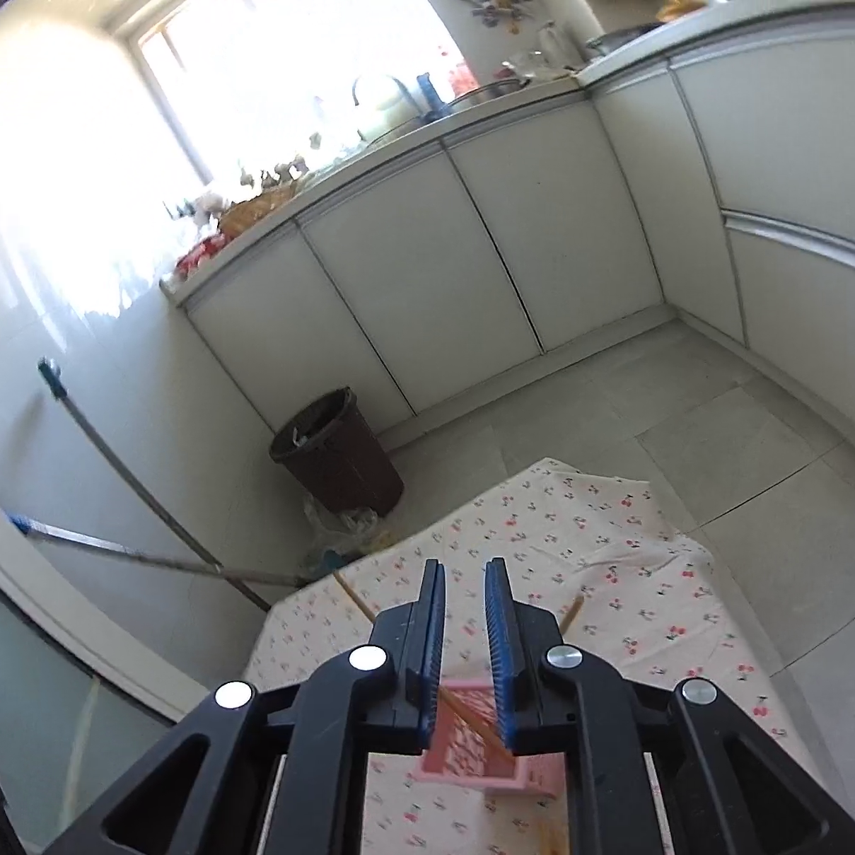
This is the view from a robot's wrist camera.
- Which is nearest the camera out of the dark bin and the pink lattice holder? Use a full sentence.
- Between the dark bin and the pink lattice holder, the lens is nearest to the pink lattice holder.
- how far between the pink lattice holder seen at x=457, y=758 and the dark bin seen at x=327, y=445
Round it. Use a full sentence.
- The estimated distance from the dark bin seen at x=327, y=445 to the pink lattice holder seen at x=457, y=758 is 31 inches.
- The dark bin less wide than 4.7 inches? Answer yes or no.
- no
